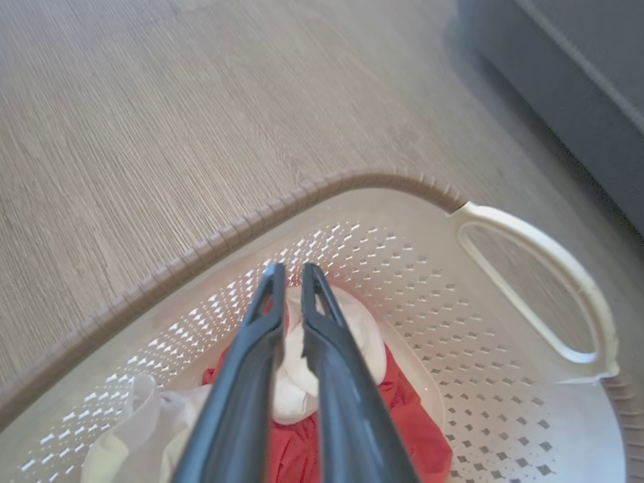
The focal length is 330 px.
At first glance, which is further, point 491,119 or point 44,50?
point 491,119

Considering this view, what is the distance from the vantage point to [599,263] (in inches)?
16.21

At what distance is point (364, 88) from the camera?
16.05 inches

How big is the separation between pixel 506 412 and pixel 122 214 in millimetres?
350

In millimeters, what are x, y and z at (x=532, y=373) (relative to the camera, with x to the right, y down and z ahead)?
(141, 88, 226)

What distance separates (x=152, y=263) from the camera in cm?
28.4

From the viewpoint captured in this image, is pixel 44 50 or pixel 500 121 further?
pixel 500 121

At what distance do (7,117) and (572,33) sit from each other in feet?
1.811

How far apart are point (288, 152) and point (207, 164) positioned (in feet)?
0.280

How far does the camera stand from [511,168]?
42.5 cm

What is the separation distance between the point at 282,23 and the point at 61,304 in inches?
15.70

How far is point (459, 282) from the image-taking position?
0.765ft

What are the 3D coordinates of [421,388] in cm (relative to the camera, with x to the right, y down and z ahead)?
(8.2, 12.2, 28.0)

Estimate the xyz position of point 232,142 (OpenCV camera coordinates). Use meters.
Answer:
(-0.095, -0.105, 0.340)

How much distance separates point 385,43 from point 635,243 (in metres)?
0.426

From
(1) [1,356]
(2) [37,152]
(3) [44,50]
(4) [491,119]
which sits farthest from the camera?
(4) [491,119]

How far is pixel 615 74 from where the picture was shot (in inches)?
11.98

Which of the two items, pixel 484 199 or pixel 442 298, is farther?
pixel 484 199

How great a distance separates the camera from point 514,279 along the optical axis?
373 mm

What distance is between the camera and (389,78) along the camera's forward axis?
16.65 inches

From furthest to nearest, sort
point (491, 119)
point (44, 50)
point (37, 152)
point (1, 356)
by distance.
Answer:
point (491, 119)
point (44, 50)
point (37, 152)
point (1, 356)

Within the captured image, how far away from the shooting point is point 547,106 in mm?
382

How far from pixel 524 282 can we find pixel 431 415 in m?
0.194
